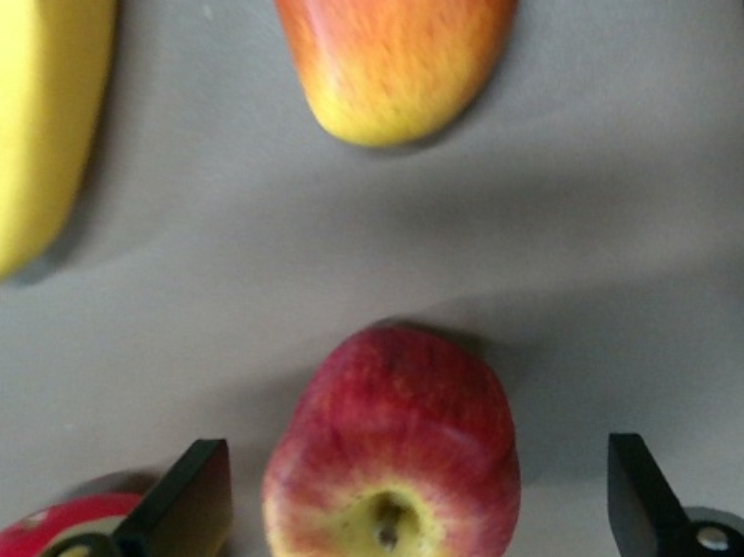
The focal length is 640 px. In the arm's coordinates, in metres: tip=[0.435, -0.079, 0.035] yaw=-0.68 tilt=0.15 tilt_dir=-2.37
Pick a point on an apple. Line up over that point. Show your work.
Apple: pixel (392, 466)
Going straight down, the gripper lands at: (422, 450)
Error right in the picture ≈ -0.006 m
Error up in the picture ≈ 0.004 m
Picture right, in the arm's axes = (cos(yaw), sin(yaw)) = (cos(-0.68), sin(-0.68)) = (0.778, -0.629)
Picture up, in the arm's axes = (-sin(yaw), cos(yaw)) = (0.629, 0.778)
Move = error right × picture right + error up × picture up = -0.006 × (0.778, -0.629) + 0.004 × (0.629, 0.778) = (-0.002, 0.007) m
New position = tip + move = (0.435, -0.079) + (-0.002, 0.007) = (0.433, -0.072) m
Length of the move = √((-0.002)² + 0.007²) = 0.007 m
Lined up to begin with (within 0.02 m)? 0.007 < 0.02, so yes
